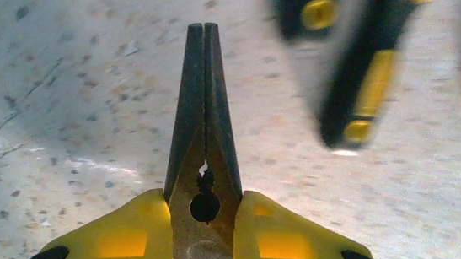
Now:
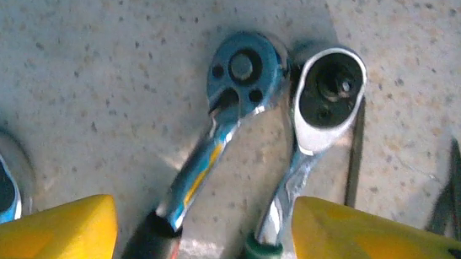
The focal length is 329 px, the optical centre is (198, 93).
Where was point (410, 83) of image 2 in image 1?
out of view
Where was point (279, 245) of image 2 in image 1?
out of view
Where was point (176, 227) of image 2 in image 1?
out of view
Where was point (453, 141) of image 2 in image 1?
out of view
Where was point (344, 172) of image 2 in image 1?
out of view
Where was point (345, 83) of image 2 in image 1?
out of view
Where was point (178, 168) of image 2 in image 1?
out of view
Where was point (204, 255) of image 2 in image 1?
out of view
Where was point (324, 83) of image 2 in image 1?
out of view
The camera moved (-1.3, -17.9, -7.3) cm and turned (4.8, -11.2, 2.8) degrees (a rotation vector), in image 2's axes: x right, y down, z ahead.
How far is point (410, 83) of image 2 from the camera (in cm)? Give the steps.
Match in image 1: out of view, so can't triangulate
Depth ≈ 13.5 cm
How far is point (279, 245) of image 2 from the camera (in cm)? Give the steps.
Match in image 1: out of view, so can't triangulate
Depth ≈ 14.1 cm
